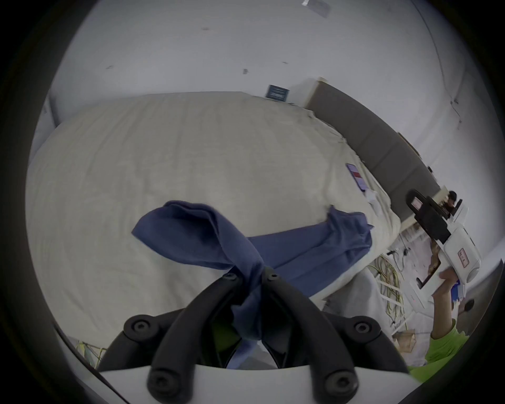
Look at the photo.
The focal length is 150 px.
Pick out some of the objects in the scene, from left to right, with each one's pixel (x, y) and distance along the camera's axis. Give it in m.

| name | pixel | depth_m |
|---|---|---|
| dark blue book | [276, 93] | 0.988 |
| white tissue | [370, 195] | 0.524 |

